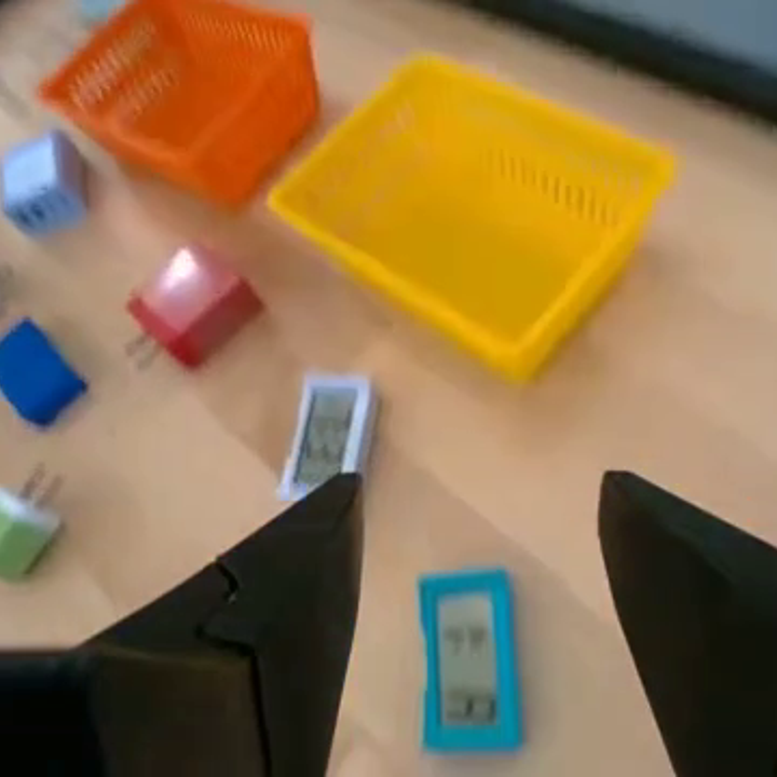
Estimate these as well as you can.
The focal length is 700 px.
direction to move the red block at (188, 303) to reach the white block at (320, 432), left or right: right
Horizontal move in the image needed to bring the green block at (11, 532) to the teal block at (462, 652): right.
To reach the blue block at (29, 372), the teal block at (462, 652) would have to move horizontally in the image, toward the left.
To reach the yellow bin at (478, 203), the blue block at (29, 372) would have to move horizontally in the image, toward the right.
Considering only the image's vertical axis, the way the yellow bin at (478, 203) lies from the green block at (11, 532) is up.
